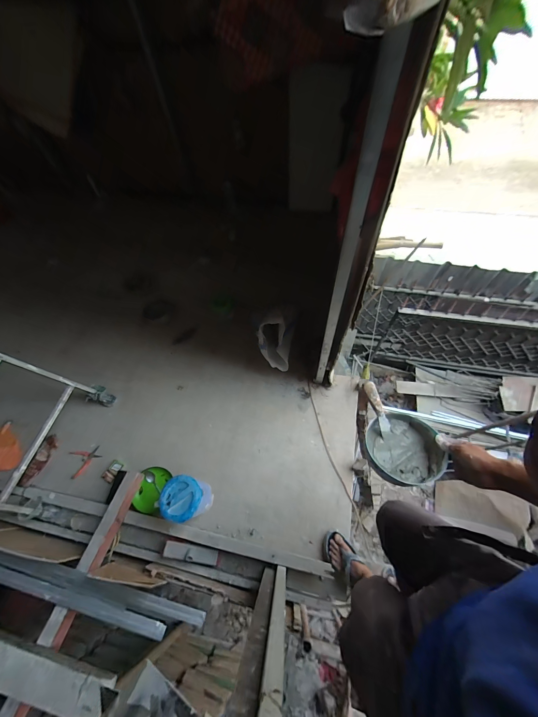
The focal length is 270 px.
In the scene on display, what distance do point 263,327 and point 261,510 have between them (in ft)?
2.745

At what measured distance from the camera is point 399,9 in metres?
0.302

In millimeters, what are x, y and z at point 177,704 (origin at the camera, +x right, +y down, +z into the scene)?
(-100, 379, 296)

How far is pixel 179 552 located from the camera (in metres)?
1.109

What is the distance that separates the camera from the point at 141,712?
0.994 feet

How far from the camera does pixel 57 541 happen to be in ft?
3.906

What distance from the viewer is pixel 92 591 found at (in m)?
0.985

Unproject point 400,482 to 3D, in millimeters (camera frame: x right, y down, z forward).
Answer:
(286, 270, 587)

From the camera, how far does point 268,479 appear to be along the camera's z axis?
1.285 m

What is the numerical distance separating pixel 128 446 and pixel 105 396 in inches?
12.11

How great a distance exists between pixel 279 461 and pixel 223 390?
0.494 m

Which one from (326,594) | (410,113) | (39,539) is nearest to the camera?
(410,113)

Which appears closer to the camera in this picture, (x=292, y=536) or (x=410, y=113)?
(x=410, y=113)

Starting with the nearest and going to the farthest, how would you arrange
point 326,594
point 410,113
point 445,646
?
point 445,646 → point 410,113 → point 326,594

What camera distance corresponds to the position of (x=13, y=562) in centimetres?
103.5

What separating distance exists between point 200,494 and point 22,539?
0.829 metres

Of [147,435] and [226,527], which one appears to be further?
[147,435]

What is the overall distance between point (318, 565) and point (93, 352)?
1682 mm

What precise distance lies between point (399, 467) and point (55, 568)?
1287 mm

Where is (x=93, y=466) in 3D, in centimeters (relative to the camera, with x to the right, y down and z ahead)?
(-87.5, 53.6, 134.3)

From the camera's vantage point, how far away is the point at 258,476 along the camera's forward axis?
1291 millimetres

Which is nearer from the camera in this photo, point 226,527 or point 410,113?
point 410,113

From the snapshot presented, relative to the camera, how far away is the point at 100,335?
70.17 inches
